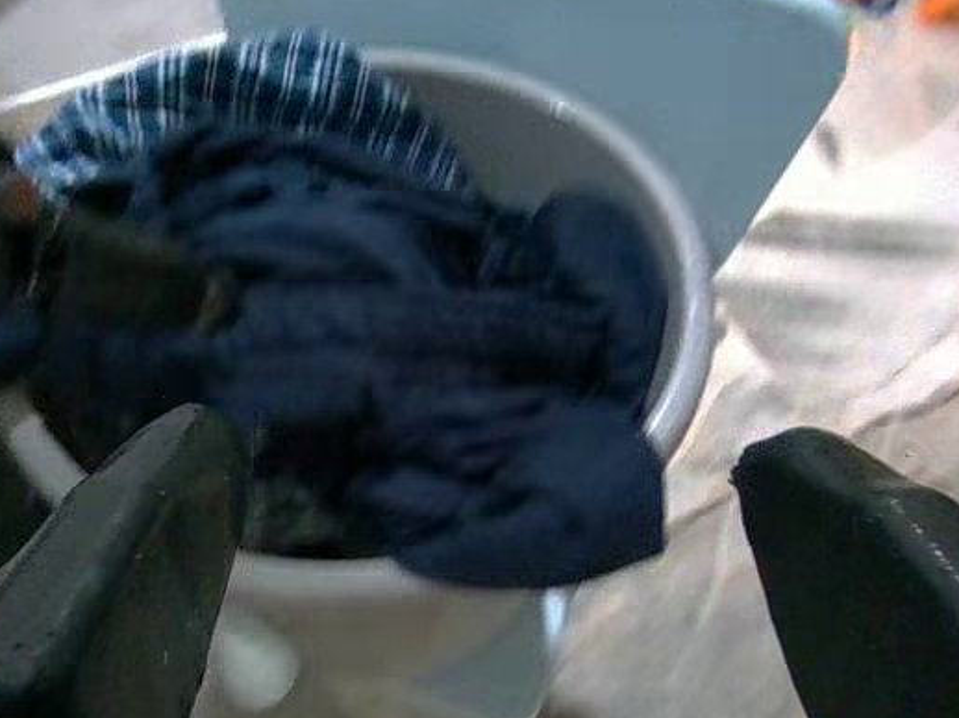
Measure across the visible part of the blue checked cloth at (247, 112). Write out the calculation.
Actual size ≈ 20.3 cm
Edges: (55, 116), (420, 109)
Size in the image = √((420 − 55)² + (116 − 109)²) = 365 px
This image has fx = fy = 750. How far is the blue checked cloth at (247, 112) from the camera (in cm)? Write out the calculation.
Depth = focal length × actual size / size in the image = 750 × 20.3 / 365 = 41.7 cm
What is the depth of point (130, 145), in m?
0.39
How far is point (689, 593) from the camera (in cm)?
87.5
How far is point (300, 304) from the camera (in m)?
0.32
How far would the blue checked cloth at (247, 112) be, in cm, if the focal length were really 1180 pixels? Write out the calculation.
Depth = focal length × actual size / size in the image = 1180 × 20.3 / 365 = 65.6 cm
